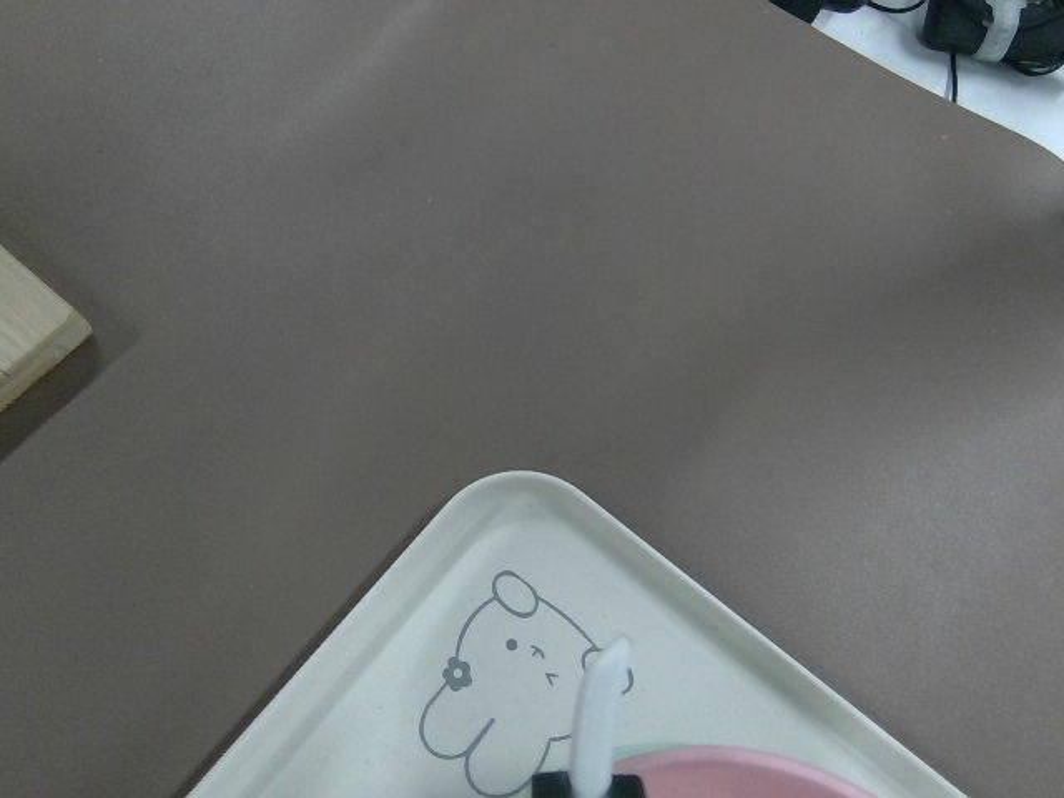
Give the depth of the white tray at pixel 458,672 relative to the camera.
approx. 262 millimeters

